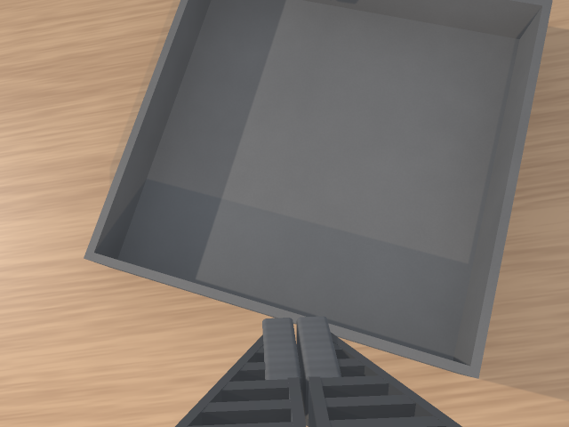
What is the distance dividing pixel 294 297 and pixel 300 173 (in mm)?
61

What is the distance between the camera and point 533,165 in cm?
24.1

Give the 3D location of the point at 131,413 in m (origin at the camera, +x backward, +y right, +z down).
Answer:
(-0.224, -0.071, 0.093)

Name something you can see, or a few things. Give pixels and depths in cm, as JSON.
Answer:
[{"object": "tray", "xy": [333, 165], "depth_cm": 24.4}]

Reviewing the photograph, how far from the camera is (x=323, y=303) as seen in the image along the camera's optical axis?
22.8 cm

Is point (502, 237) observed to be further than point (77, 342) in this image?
No

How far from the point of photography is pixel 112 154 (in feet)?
0.841

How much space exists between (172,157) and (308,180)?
0.071 meters

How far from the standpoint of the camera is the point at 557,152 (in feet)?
0.794

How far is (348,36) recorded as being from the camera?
0.261 metres

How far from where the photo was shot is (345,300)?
8.97 inches

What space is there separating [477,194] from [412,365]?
8.5 cm

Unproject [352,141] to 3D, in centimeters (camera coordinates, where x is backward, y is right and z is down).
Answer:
(-24.6, 3.4, -3.6)

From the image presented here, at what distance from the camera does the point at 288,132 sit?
25.0cm

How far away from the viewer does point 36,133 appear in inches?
10.33

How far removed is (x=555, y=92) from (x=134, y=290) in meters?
0.228
